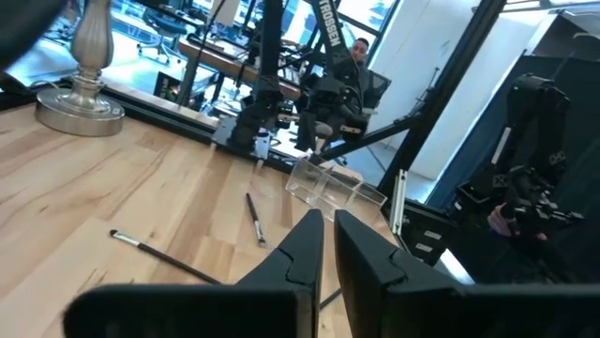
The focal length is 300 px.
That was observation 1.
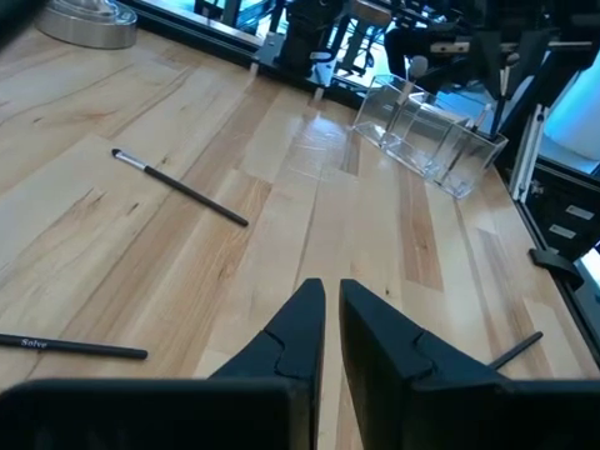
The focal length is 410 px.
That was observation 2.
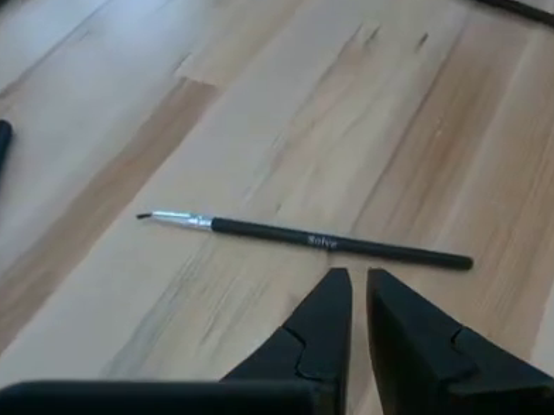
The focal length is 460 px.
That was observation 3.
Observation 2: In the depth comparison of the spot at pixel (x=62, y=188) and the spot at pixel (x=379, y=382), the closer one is the spot at pixel (x=379, y=382).
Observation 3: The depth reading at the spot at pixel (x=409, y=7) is 25.7 centimetres.
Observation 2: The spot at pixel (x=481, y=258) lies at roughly 42.7 centimetres from the camera.
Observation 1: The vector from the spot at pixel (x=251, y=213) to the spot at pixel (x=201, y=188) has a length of 9.5 centimetres.
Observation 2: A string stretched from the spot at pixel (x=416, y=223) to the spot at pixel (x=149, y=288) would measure 29.1 centimetres.
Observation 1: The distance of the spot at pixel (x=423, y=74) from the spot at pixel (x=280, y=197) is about 376.9 centimetres.
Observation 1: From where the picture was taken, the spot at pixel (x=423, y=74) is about 377.8 centimetres away.
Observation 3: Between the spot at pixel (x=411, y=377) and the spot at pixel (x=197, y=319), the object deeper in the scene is the spot at pixel (x=197, y=319).
